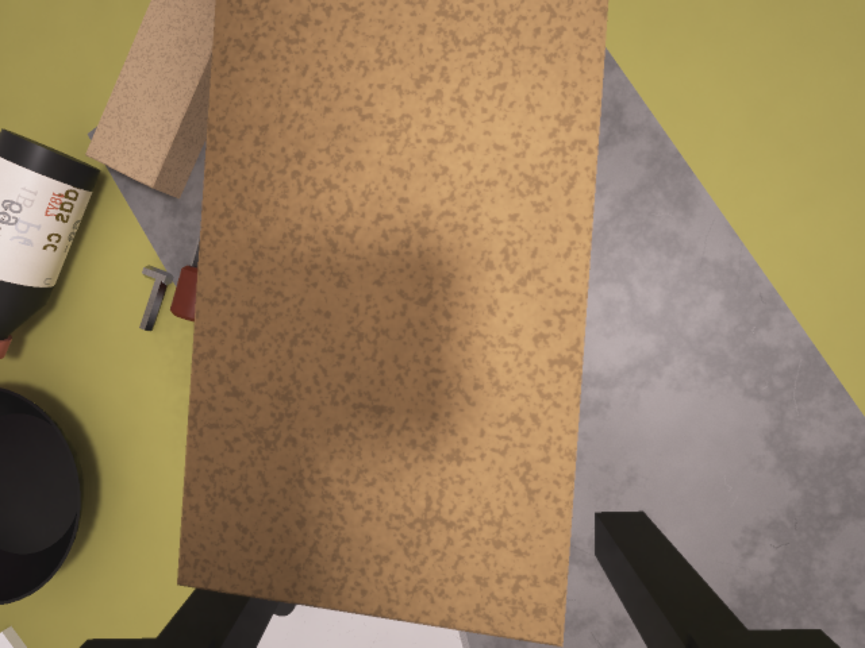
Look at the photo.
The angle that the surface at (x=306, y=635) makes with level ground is 0 deg.
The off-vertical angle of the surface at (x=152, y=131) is 90 deg.
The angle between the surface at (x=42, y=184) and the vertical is 39 deg.
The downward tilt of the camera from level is 82 deg.
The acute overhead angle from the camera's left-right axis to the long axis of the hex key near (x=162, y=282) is 70 deg.
